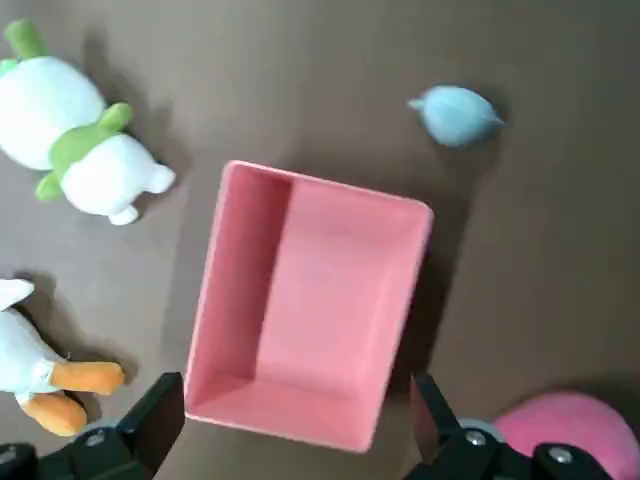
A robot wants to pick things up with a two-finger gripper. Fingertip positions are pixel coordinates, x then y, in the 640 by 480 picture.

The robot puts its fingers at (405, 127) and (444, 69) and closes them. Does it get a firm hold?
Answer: No

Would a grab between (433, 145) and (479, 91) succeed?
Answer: Yes

